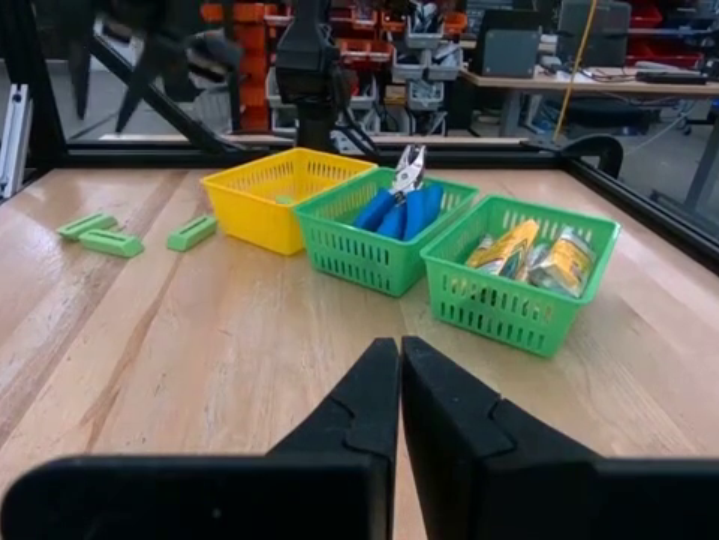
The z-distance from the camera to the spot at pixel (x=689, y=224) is 20.3 inches.
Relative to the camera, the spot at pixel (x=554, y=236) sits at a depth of 16.3 inches.
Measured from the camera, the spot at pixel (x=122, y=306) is 14.6 inches away.
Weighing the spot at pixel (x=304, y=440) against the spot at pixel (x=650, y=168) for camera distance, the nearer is the spot at pixel (x=304, y=440).
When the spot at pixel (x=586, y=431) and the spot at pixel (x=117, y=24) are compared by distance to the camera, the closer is the spot at pixel (x=586, y=431).
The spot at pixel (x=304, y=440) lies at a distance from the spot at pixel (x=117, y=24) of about 15.9 inches.
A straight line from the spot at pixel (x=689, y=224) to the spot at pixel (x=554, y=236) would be 8.3 inches long.
